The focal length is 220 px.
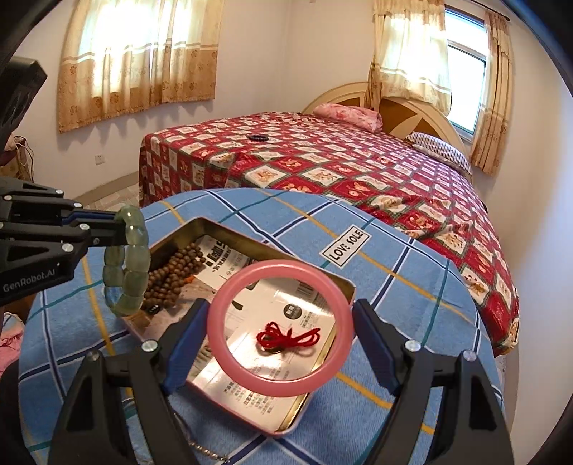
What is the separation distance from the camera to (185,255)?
0.760 ft

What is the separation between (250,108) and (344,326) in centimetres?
270.2

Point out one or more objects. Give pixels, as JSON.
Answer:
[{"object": "pink bangle", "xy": [279, 267]}, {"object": "red cord", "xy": [287, 336]}, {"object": "silver chain", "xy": [208, 453]}]

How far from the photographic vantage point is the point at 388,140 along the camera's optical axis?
57.02 inches

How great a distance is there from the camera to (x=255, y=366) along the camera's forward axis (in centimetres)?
16.8

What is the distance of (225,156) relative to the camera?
0.592m

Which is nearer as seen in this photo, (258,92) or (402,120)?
(402,120)

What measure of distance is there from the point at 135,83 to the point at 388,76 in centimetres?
223.8

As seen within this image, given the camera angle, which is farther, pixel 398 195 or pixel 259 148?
pixel 259 148

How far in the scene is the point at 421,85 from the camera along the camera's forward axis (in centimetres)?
129.3

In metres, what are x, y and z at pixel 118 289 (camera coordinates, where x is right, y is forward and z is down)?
(-0.113, 0.121, 0.032)

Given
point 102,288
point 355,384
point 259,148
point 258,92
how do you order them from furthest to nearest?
point 258,92 → point 259,148 → point 102,288 → point 355,384

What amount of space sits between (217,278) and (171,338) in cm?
16.6

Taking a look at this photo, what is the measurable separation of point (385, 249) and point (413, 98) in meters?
2.093

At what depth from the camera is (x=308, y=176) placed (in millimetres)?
504

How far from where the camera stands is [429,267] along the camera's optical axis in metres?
0.273

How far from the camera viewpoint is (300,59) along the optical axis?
191.0cm

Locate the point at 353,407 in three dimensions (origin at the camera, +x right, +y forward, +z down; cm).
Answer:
(6.2, 13.9, 13.9)
